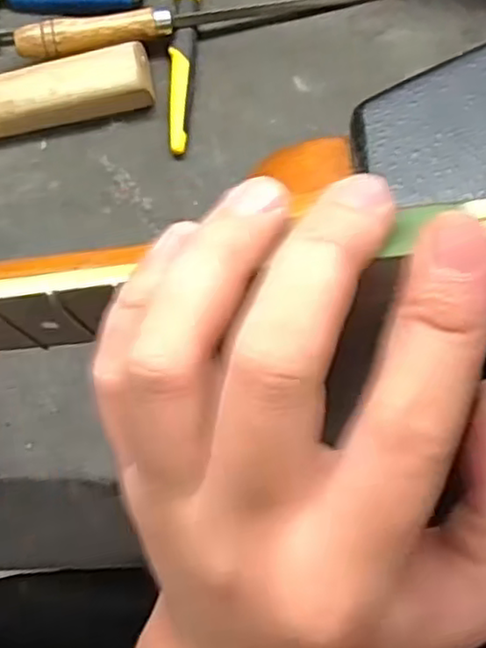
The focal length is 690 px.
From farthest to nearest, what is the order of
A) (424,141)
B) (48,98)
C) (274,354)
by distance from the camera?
(48,98) > (424,141) > (274,354)

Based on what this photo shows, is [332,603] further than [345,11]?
No

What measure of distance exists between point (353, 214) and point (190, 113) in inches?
10.04

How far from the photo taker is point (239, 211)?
0.573ft

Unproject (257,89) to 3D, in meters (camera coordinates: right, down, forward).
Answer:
(0.009, -0.139, 0.399)

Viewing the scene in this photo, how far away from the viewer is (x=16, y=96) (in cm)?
37.4

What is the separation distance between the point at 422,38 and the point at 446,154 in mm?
237

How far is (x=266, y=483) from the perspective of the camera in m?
0.16

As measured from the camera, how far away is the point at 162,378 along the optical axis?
16.0 centimetres

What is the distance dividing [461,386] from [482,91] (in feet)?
0.32

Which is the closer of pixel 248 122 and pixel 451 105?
pixel 451 105

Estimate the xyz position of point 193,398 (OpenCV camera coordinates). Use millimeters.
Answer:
(-12, 17, 164)

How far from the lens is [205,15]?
40.2 cm

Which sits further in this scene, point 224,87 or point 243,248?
point 224,87

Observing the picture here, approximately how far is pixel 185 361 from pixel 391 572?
67 millimetres

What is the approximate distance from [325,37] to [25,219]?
0.21 metres

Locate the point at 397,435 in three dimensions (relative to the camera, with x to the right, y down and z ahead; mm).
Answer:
(33, 24, 157)

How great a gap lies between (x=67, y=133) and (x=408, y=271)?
287mm

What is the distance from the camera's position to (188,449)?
168mm

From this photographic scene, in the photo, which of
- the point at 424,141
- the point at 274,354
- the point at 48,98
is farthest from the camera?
the point at 48,98

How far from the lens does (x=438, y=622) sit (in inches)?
7.51

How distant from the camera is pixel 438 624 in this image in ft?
0.63

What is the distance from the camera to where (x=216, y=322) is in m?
0.16
